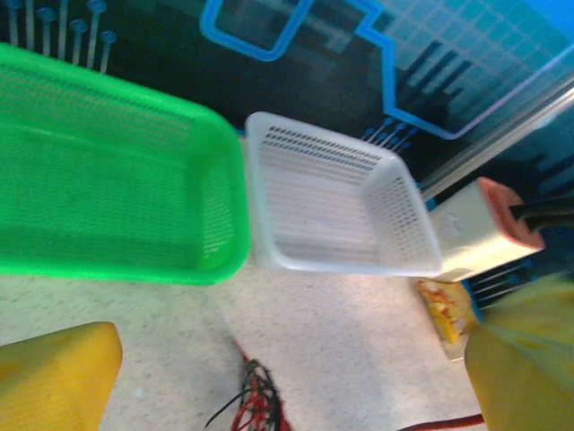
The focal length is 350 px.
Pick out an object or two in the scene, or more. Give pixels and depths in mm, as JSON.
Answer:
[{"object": "white basket", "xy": [408, 225], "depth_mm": 649}]

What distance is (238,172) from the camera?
1.546 ft

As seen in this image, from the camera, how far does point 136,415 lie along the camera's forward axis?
36.0 centimetres

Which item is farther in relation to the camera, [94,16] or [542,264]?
[542,264]

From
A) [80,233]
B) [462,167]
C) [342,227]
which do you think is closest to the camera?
[80,233]

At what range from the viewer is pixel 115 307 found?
1.315 feet

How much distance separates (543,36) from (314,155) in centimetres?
43.4

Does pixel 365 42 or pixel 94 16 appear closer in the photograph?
pixel 94 16

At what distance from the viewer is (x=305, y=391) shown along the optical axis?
0.47m

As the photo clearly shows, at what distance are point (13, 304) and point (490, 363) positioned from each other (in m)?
0.43

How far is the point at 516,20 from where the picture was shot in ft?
1.82

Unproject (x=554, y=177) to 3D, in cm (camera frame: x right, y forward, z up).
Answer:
(53.1, 68.5, 7.5)

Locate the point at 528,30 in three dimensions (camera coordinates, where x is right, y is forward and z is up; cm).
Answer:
(40.0, 57.2, 30.6)

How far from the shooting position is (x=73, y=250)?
404mm

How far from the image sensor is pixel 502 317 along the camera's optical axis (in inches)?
3.99

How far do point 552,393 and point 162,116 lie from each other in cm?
49.4

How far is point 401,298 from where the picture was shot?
65.2 cm

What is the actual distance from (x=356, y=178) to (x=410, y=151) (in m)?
0.19
